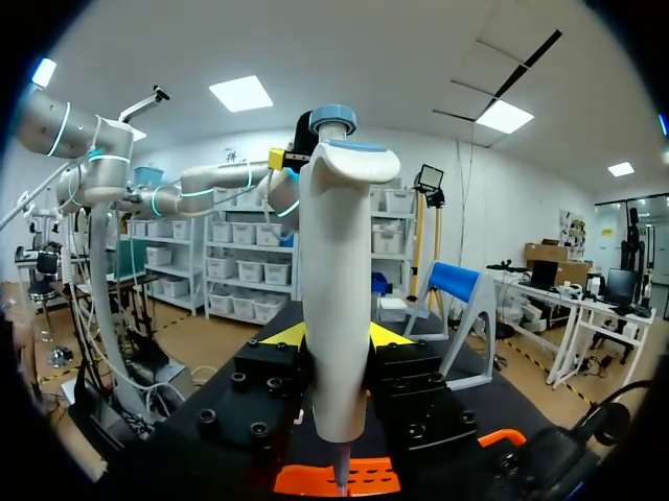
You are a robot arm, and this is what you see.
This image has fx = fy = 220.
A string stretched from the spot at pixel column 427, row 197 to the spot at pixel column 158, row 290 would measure 3.91m.
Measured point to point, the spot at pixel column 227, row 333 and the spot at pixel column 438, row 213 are 2.65m apart.
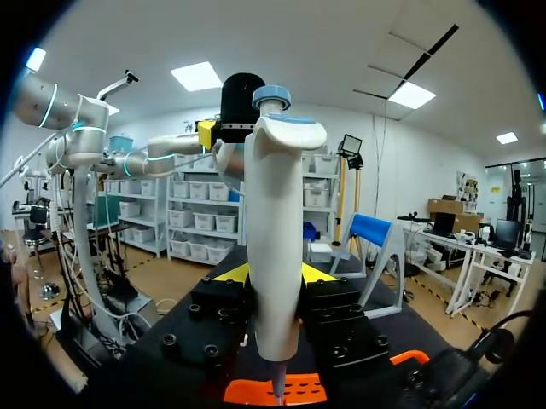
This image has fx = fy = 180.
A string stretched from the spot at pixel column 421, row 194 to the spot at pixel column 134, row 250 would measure 5.30m.
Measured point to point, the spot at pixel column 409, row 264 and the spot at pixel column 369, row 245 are 1.04m apart.
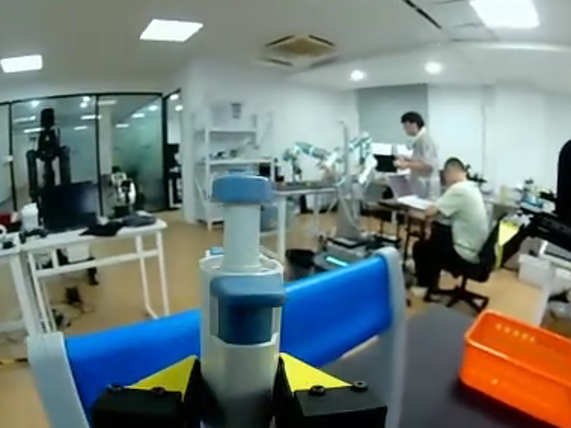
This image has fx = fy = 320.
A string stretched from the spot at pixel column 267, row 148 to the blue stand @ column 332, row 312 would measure 5.17m.
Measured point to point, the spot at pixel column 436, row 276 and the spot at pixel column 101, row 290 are 2.80m apart.
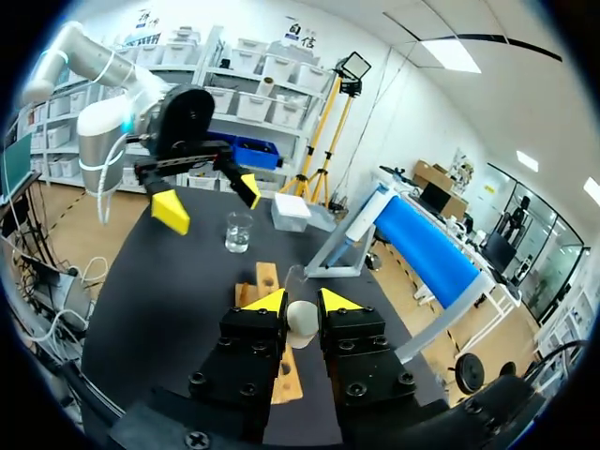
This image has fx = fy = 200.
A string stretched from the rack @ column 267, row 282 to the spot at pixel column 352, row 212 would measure 0.22m.
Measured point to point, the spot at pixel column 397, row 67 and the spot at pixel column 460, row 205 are 2.47m apart.
